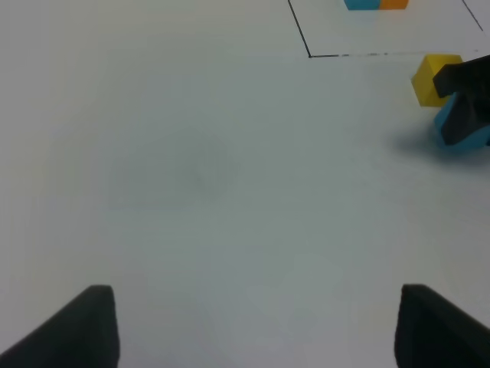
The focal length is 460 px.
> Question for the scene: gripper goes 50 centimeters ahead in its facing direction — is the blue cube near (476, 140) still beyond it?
no
